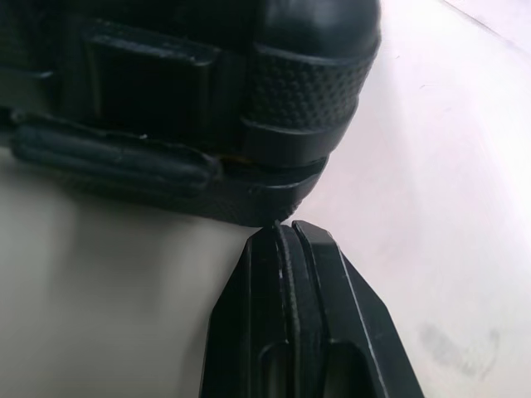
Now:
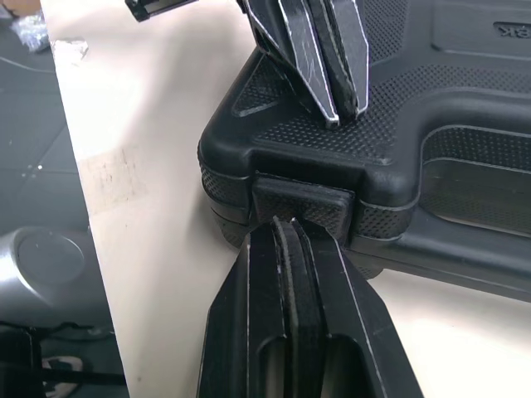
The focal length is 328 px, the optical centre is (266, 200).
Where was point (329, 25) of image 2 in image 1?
out of view
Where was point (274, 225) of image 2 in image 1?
on the gripper
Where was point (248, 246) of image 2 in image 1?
on the gripper
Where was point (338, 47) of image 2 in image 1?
out of view
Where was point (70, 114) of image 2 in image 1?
out of view
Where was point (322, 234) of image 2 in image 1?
on the gripper
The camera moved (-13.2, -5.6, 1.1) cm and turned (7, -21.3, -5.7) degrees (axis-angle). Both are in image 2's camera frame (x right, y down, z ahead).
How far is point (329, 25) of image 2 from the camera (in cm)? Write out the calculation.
Same point in image 1: out of view, so can't triangulate
Depth ≈ 9.2 cm
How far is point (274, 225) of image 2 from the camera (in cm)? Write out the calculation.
Same point in image 1: it moves with the camera, so can't triangulate
Depth ≈ 7.8 cm
